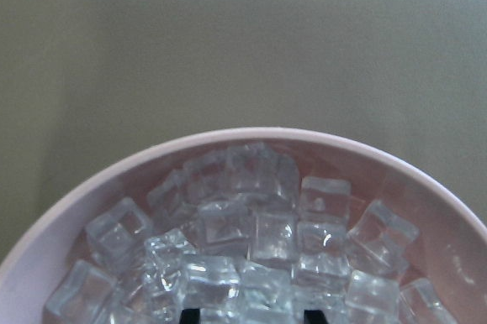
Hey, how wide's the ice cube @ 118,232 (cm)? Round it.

3 centimeters

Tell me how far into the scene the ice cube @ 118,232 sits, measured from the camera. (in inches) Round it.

7 inches

